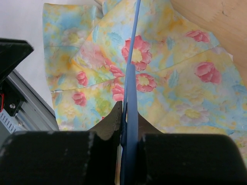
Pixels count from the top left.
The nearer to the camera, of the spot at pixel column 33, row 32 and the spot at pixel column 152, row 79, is the spot at pixel column 152, row 79.
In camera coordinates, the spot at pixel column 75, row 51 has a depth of 31.5 cm.
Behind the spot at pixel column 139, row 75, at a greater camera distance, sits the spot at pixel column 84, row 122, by 5.4 cm.
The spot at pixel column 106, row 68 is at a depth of 28.8 cm.
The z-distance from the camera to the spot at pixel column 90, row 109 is 30.4 cm.
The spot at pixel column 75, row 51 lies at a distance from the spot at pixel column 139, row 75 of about 15.0 cm.
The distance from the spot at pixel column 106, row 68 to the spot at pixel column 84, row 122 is 11.7 cm.
